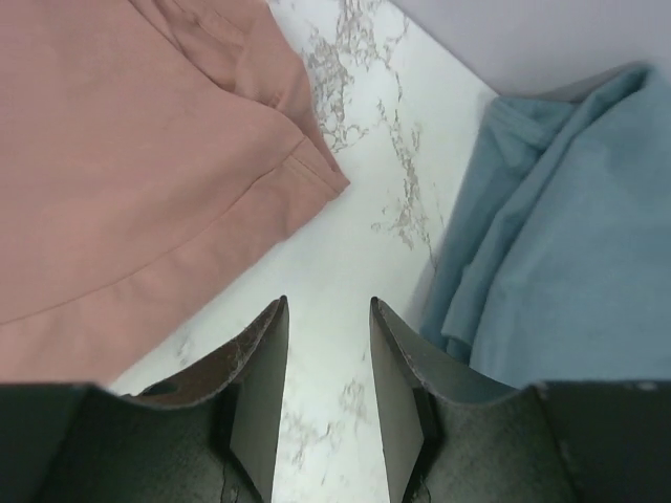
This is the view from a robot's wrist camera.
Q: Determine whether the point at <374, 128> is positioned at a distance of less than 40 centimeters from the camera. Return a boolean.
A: True
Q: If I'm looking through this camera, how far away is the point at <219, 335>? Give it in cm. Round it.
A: 23 centimeters
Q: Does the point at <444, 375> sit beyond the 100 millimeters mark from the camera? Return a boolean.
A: False
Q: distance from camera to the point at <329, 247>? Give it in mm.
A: 245 millimeters
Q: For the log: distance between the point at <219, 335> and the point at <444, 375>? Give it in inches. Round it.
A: 7 inches
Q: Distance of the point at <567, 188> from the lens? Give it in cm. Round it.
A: 23 centimeters
